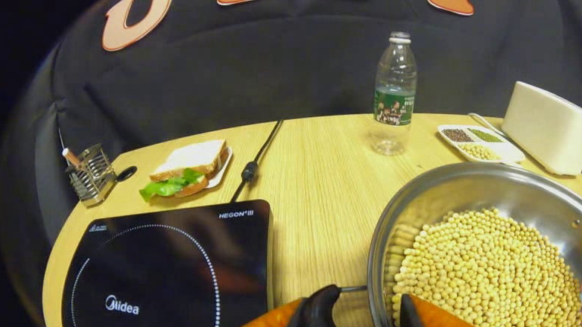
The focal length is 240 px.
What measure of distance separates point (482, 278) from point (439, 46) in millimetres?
599

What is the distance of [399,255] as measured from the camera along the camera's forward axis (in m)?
0.167

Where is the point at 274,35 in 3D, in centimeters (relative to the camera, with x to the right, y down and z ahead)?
(-6.1, -34.3, 48.8)

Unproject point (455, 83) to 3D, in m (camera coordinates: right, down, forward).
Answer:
(0.426, -0.278, 0.509)

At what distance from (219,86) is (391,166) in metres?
0.474

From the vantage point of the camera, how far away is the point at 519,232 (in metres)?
0.156

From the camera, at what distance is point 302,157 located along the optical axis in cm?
39.6

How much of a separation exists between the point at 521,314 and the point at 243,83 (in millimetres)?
682

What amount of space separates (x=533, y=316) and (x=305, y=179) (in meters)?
0.331

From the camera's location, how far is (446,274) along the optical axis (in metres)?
0.145

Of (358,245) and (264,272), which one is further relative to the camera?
(358,245)

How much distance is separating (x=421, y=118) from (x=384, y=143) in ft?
0.805

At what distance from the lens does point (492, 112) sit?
1.799ft

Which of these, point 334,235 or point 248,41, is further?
point 248,41

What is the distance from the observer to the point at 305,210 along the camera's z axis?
0.905 feet

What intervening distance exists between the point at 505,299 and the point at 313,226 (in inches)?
8.45

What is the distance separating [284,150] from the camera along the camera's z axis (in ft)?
1.414

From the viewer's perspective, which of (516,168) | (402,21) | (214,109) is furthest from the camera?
(214,109)

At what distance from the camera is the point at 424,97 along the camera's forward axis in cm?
54.8

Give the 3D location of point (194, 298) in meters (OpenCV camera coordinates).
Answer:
(-0.078, 0.104, 0.138)

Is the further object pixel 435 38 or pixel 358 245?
pixel 435 38

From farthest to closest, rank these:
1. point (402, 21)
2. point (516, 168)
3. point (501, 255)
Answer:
1. point (402, 21)
2. point (516, 168)
3. point (501, 255)

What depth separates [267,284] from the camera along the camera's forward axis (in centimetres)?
14.4
